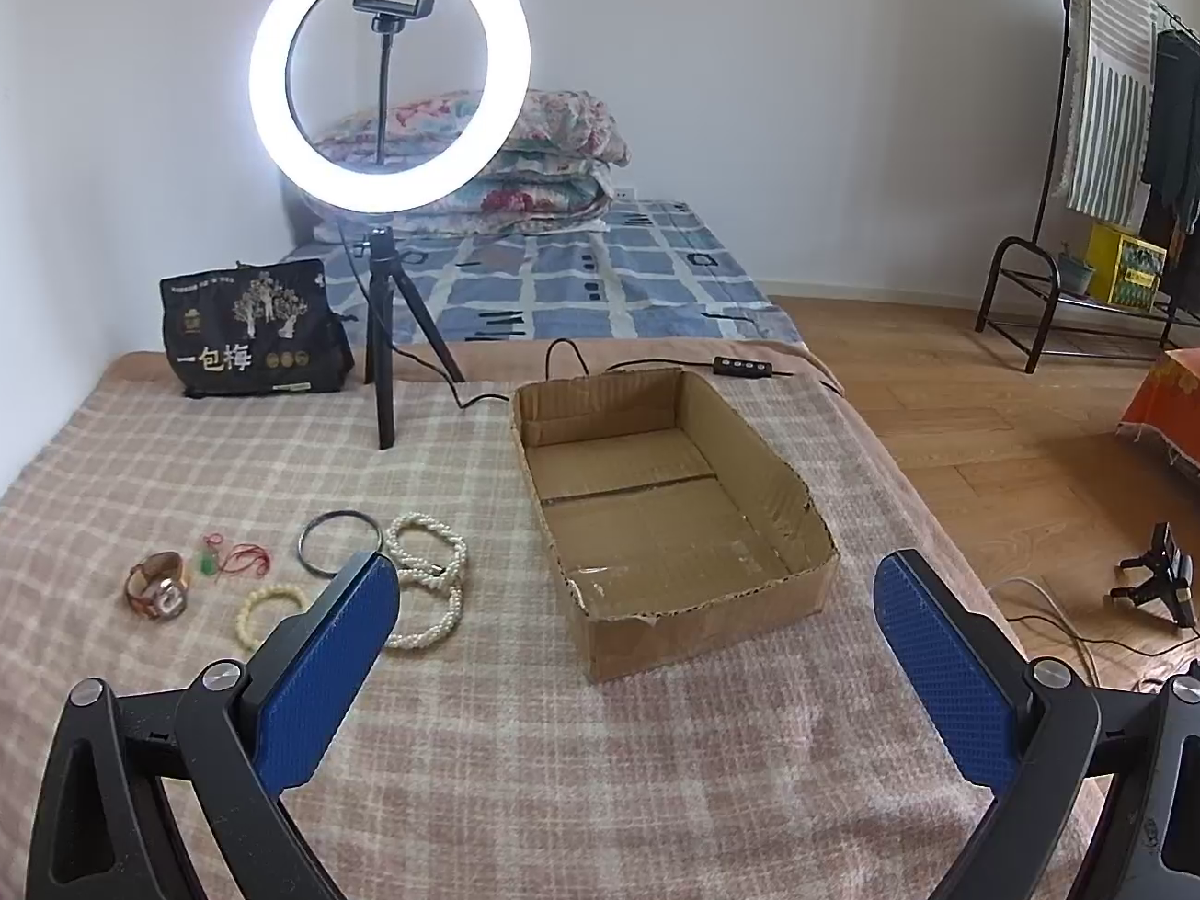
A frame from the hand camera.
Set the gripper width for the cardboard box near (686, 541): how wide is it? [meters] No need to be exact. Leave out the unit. 0.19
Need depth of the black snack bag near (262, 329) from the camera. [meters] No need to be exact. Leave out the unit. 0.52
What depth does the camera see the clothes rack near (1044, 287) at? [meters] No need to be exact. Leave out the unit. 1.53
